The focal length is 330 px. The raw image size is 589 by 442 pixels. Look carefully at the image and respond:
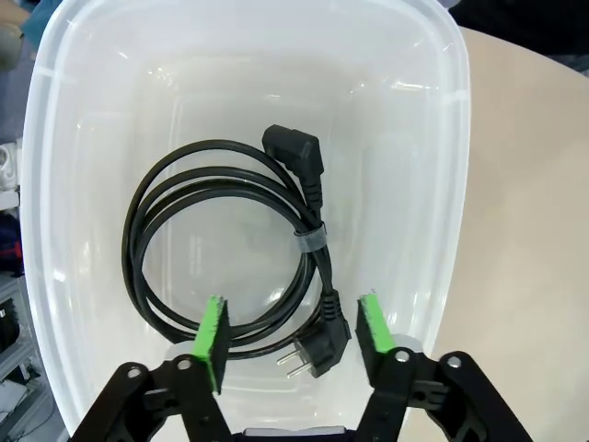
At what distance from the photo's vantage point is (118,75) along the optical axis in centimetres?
18.3

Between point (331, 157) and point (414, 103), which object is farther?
point (331, 157)

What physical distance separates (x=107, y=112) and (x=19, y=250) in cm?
139.4

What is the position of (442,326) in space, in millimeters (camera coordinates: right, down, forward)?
(138, 92, 280)

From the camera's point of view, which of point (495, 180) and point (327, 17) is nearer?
point (327, 17)

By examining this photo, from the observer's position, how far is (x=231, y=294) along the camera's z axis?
0.837 feet

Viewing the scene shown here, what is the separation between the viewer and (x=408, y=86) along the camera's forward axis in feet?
0.53

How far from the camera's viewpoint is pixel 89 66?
0.488 feet

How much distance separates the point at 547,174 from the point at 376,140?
0.623ft

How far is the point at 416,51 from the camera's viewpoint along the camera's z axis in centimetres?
13.9

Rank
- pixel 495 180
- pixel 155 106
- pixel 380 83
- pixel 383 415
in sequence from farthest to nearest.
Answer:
pixel 495 180, pixel 155 106, pixel 380 83, pixel 383 415

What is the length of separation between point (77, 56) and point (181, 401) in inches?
6.68

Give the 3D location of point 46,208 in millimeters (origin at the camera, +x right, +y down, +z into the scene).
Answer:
(-127, -10, 139)

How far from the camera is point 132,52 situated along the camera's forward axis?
18.1 centimetres

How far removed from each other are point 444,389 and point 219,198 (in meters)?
0.19

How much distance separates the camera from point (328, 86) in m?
0.22

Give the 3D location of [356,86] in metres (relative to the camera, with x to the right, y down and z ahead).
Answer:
(0.044, -0.099, 0.218)

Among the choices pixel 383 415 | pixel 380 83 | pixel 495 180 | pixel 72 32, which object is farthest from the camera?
pixel 495 180

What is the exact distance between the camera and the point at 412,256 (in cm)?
16.3

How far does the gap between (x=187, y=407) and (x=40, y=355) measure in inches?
61.52

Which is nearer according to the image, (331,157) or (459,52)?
(459,52)

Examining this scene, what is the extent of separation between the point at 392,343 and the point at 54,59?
0.20 meters

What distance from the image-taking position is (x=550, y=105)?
0.24 m
